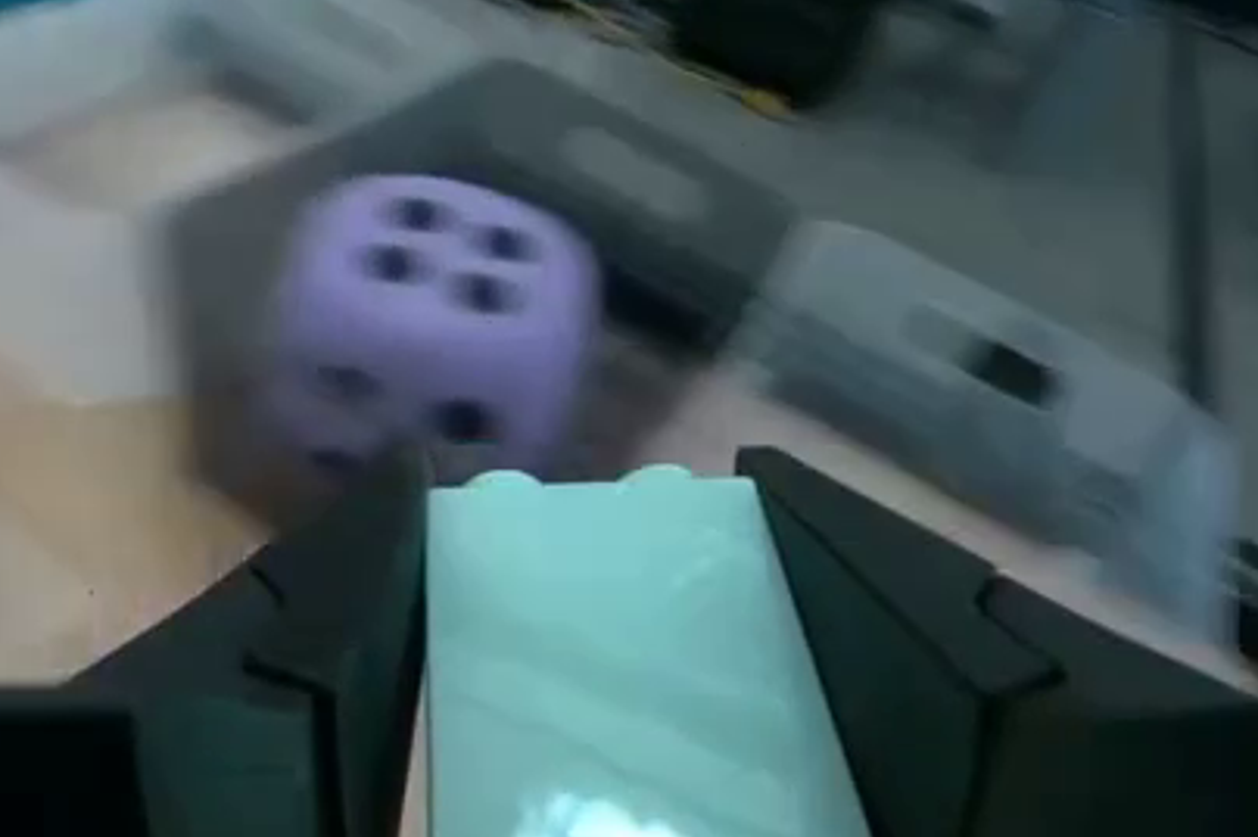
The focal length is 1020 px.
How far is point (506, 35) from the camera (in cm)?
266.9
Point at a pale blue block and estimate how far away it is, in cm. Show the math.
Pixel: (633, 732)
Edge pixels: (431, 667), (811, 667)
Size in the image = 811 - 431 = 380 px
Physical size ≈ 3.1 cm
Depth = focal length · physical size / size in the image = 1020 · 3.1 / 380 = 8.3 cm
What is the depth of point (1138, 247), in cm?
260.4
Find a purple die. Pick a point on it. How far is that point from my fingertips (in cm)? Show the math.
Where the fingertips would meet: at (590, 487), depth ≈ 10.9 cm
Purple die: at (434, 325), depth ≈ 26.1 cm
Forward = object depth - fingertip depth = 26.1 - 10.9 = 15.2 cm
Right of the fingertips ≈ -2.5 cm
Down from the fingertips ≈ -1.6 cm
Total distance = √(forward² + right² + down²) = √(15.2² + (-2.5)² + (-1.6)²) = 15.5 cm
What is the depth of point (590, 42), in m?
2.80
